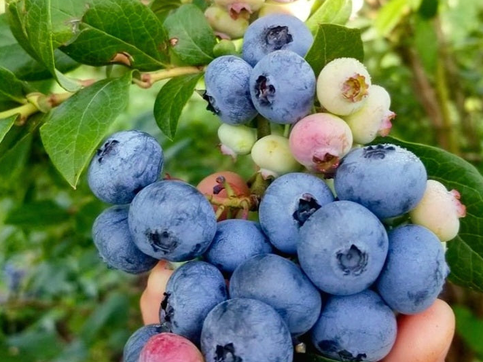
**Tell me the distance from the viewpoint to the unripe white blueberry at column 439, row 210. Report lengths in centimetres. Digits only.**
18.2

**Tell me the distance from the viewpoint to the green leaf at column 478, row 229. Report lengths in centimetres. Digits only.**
19.8

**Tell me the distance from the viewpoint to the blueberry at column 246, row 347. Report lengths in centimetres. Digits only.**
16.2

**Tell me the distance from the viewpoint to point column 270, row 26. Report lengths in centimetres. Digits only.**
19.1

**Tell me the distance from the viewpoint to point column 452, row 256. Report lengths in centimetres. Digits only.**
20.3

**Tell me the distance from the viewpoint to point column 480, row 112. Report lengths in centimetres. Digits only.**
48.9

